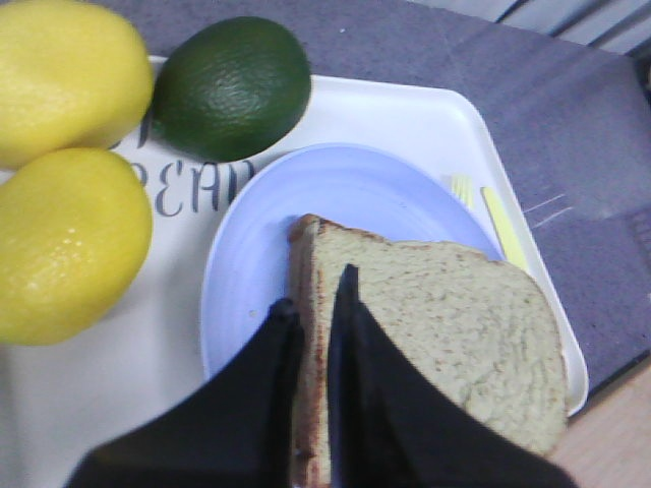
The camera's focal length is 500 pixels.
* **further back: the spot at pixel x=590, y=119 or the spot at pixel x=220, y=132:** The spot at pixel x=590, y=119
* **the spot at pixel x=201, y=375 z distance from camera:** 229 mm
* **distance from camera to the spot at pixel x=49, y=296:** 169 mm
